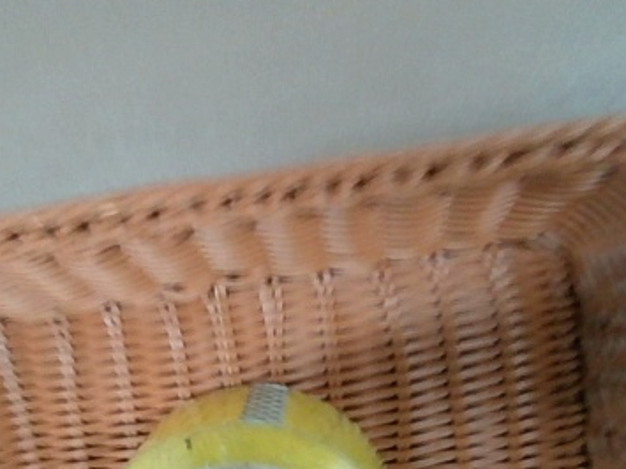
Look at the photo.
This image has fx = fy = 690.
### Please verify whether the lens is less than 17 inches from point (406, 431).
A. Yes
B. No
A

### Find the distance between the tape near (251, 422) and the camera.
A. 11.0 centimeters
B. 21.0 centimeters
B

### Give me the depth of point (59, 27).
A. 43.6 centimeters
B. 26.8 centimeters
B

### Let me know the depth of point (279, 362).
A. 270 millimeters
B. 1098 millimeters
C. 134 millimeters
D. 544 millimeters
A

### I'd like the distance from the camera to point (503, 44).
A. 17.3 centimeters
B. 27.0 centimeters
B

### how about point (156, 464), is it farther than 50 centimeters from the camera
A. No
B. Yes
A

